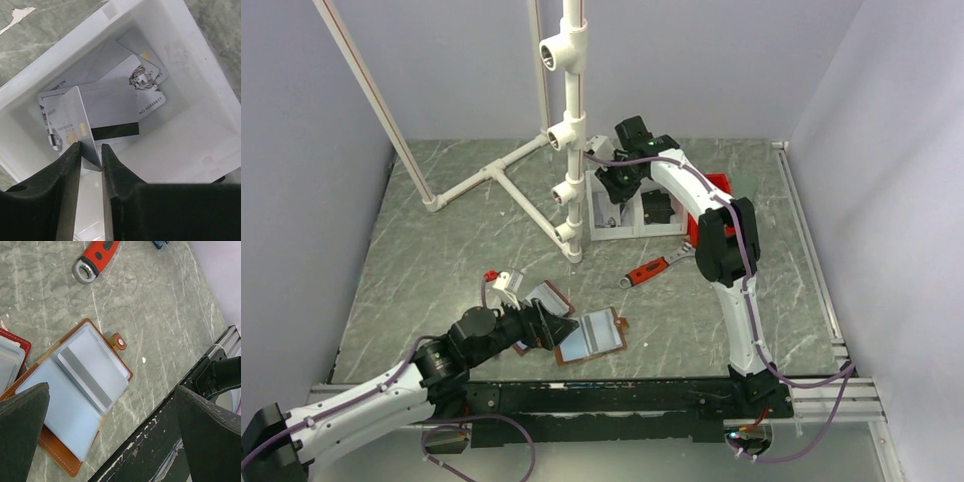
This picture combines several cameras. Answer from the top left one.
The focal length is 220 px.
### Relative to where the hand is now, is the white bin near (203, 120) left or right? Reply in plain English.
Easy: right.

### Approach-axis distance from fingertips to the white bin near (203, 120), please. Give it in millimetres. Reply in plain English.
Approx. 30 mm.

